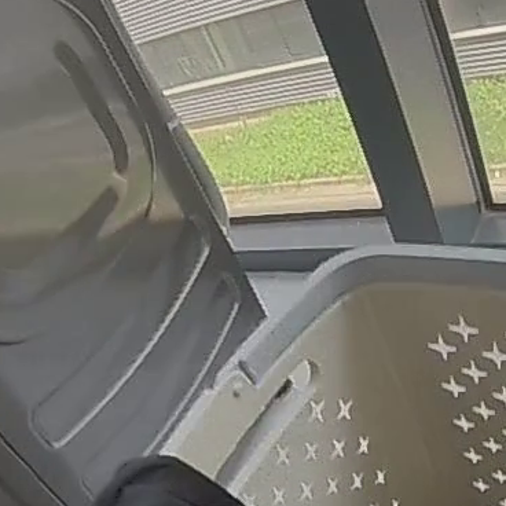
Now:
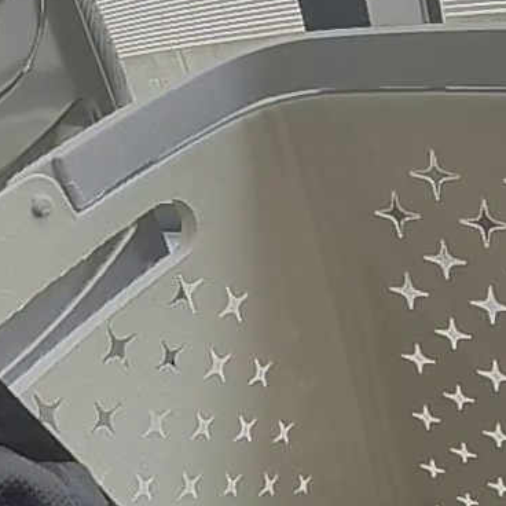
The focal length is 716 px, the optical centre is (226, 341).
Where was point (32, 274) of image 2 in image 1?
[236, 427]
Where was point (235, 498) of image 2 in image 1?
out of view
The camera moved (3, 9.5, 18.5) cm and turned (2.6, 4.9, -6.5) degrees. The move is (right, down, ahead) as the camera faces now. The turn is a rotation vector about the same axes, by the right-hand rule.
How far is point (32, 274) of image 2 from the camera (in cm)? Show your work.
Match in image 1: (236, 427)
Lens distortion: small
Corrected for the turn = (236, 427) rotated by (-2.6, -4.9, 6.5) degrees = (163, 458)
Disparity in y = 458 - 274 = 184 px
Pixels from centre = 458 - 341 = 117 px
Depth = (focal length · move down - pixels from centre · move ahead) / disparity = (716 · 9.5 - 117 · 18.5) / 184 = (6802 - 2164.5) / 184 = 4637.5 / 184 = 25.2 cm
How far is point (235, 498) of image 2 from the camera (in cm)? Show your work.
Match in image 1: out of view, so can't triangulate
Depth by eye ≈ 34.5 cm
